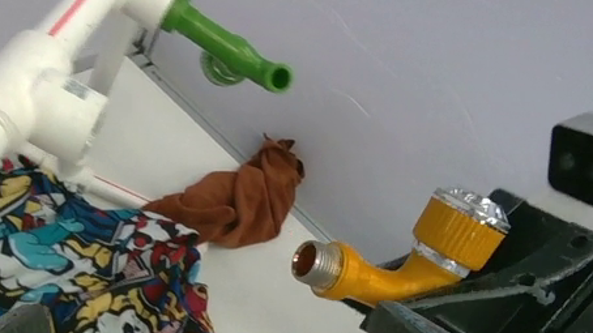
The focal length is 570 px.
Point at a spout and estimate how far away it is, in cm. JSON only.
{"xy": [231, 62], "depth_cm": 38.8}
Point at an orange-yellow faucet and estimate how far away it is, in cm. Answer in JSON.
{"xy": [461, 225], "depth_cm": 27.3}
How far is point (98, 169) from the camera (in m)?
0.768
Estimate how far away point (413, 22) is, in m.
0.731
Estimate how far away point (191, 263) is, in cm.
68.8
